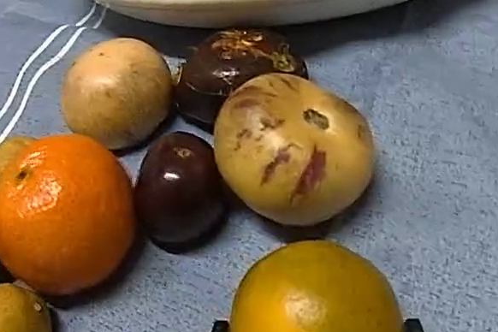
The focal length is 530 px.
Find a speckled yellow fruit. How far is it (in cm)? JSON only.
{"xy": [292, 150], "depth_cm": 13.1}
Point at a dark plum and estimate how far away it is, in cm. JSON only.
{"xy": [180, 186], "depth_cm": 14.0}
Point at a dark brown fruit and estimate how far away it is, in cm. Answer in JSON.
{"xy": [239, 64], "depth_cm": 16.7}
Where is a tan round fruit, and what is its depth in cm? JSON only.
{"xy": [116, 91], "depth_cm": 16.5}
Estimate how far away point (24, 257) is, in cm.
12.2
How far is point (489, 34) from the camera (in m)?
0.201
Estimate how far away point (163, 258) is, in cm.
15.1
